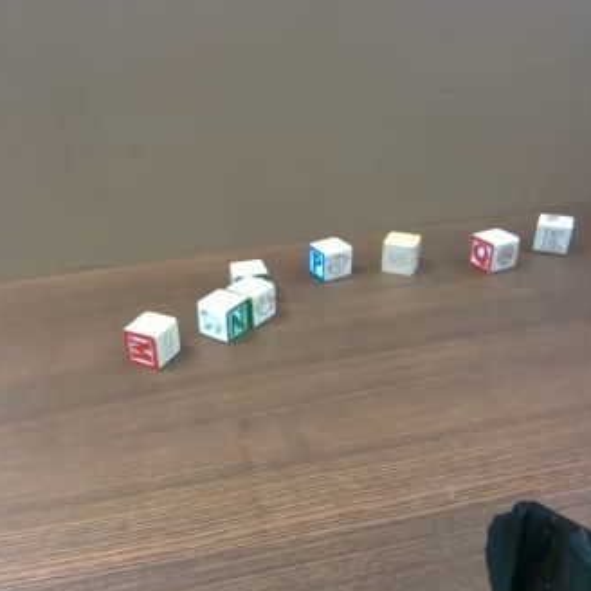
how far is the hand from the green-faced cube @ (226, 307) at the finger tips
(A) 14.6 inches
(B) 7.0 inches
(A) 14.6 inches

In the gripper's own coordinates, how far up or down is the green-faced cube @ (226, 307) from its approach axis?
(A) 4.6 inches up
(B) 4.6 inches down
(B) 4.6 inches down

